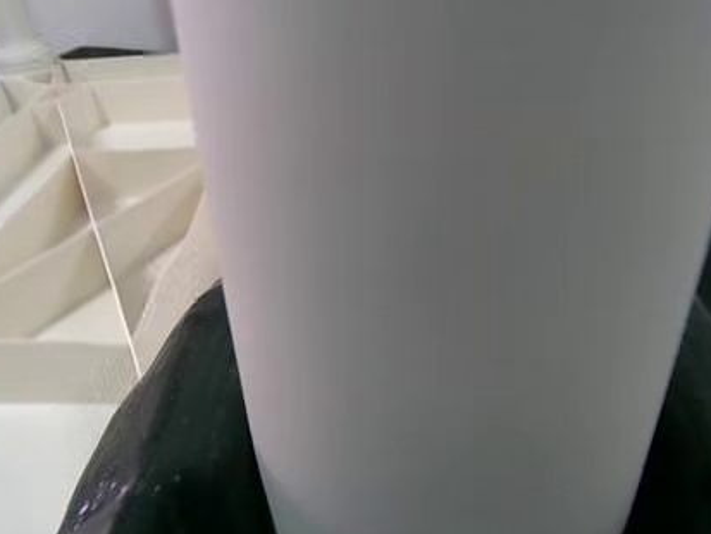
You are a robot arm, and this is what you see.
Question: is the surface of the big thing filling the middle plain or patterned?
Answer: plain and smooth

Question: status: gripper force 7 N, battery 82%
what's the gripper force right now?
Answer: the gripper force is 7 N.

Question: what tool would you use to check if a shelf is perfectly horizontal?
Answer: a spirit level

Question: Roughly how far is pixel column 185, row 343 from pixel column 445, row 140 in the actual scene, in centimetres? Roughly is fine.
Answer: Roughly 4 cm.

Question: From the camera, how far is pixel column 123, row 421, in centimetres? Roughly is fine.
Answer: Roughly 6 cm.

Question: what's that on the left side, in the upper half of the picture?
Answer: it's a cream-coloured structure with raised ribs that form open, angular compartments.

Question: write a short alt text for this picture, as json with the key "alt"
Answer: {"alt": "close-up of a smooth grey tapered object in front of something dark and shiny, with a cream ribbed structure on the left"}

Question: depth check: pixel column 23, row 159 vs the point at pixel column 467, row 188, which is farther
Answer: Pixel column 23, row 159.

